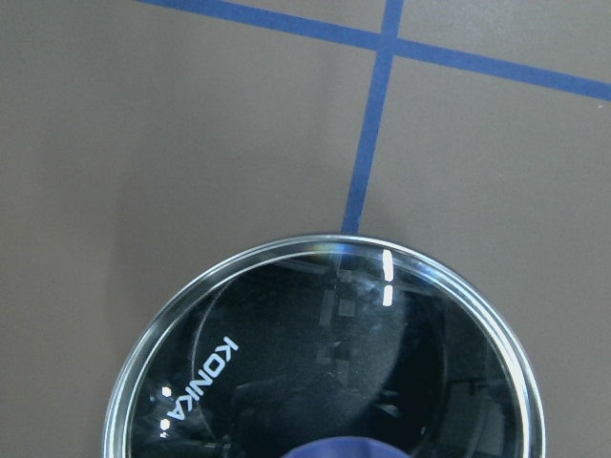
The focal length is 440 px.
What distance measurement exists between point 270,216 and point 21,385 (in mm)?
177

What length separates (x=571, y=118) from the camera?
263 mm

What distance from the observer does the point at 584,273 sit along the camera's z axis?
268 millimetres

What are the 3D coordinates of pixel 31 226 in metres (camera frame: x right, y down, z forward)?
(-0.158, -0.002, 0.255)

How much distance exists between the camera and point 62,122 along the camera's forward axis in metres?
0.253

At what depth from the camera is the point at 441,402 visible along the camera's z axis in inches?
8.73

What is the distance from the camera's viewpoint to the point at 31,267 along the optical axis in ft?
0.841

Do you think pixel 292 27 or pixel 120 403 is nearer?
pixel 120 403

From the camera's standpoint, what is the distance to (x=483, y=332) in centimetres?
20.5

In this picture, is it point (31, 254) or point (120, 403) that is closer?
point (120, 403)

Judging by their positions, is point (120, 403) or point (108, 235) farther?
point (108, 235)

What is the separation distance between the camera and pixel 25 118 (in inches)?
9.92

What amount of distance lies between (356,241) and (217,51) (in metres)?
0.141

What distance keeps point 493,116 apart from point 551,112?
3.5cm

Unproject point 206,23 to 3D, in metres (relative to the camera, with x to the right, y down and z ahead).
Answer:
(-0.056, -0.119, 0.253)

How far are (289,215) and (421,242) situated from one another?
80 millimetres

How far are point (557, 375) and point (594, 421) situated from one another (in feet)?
0.127

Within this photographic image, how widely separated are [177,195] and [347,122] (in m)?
0.108

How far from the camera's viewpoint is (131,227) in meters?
0.257

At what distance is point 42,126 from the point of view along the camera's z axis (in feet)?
0.829

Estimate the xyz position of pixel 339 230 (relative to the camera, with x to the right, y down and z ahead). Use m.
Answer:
(0.020, 0.000, 0.262)
